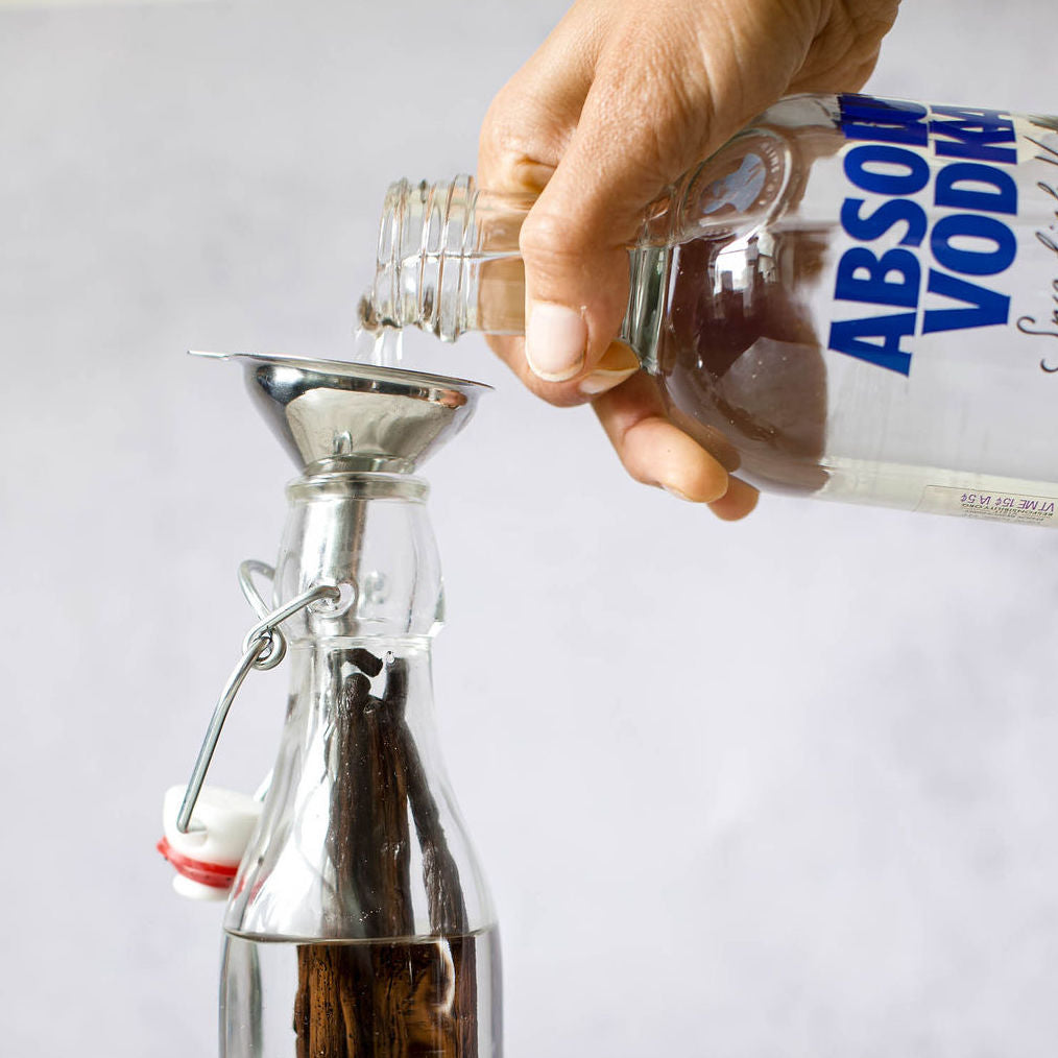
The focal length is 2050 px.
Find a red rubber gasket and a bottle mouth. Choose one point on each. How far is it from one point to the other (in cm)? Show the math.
Red rubber gasket: at (199, 867), depth ≈ 39.1 cm
Bottle mouth: at (422, 258), depth ≈ 41.6 cm
Gap in the image plane ≈ 12.6 cm
Depth gap = 41.6 − 39.1 = 2.5 cm
Straight-line distance = √(gap in the image plane² + depth gap²) = √(12.6² + 2.5²) = 12.8 cm
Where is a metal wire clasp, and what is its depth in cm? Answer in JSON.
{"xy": [253, 657], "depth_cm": 37.5}
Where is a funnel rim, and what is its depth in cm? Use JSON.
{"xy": [351, 370], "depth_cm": 35.9}
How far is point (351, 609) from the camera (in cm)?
37.0
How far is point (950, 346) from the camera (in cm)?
40.1
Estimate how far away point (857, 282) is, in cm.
39.2
